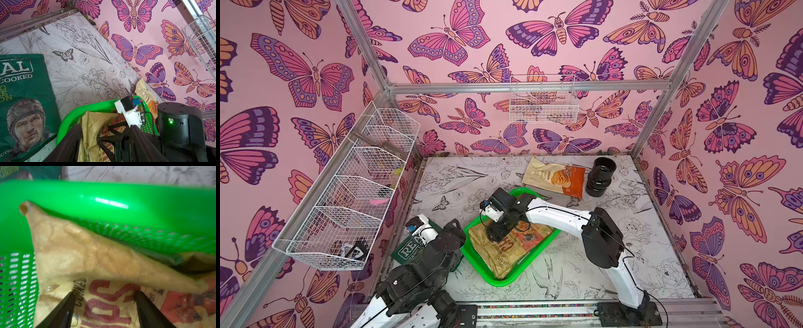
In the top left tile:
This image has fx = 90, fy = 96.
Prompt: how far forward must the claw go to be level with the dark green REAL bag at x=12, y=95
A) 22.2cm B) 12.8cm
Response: B)

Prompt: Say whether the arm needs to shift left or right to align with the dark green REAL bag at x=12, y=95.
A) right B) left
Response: B)

